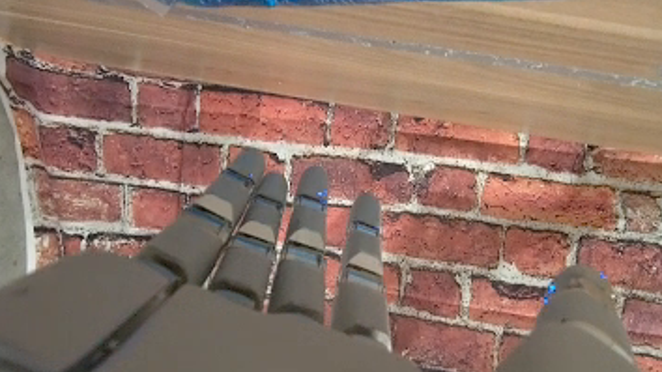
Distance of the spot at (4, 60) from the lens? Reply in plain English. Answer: Maybe 530 mm.
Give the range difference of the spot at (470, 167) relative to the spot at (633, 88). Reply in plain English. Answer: Close to 279 mm.
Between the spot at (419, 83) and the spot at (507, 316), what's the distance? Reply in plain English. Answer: 339 mm
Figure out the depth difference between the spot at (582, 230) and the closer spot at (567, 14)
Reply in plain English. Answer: The spot at (582, 230) is 334 mm farther back.
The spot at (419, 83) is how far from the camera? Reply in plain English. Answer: Roughly 415 mm from the viewpoint.
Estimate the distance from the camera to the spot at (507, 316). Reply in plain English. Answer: Around 563 mm.
